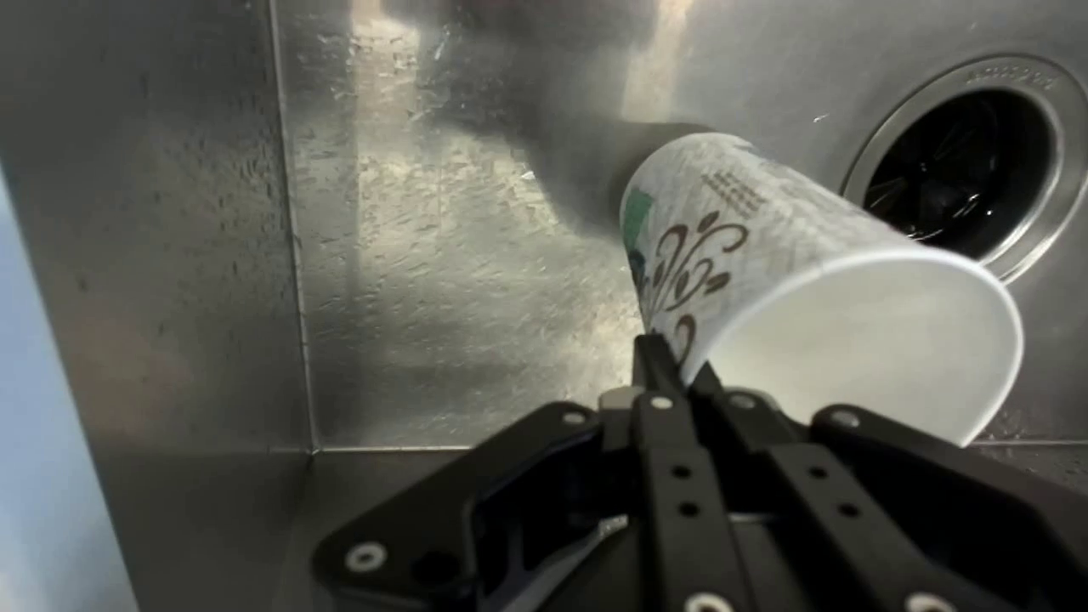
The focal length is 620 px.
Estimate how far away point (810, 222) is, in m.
0.143
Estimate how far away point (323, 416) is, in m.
0.276
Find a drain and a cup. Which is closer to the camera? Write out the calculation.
Drain: at (969, 171), depth ~ 28.7 cm
Cup: at (833, 313), depth ~ 18.9 cm
Depths: 18.9 < 28.7
Answer: cup
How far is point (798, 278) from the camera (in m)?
0.129
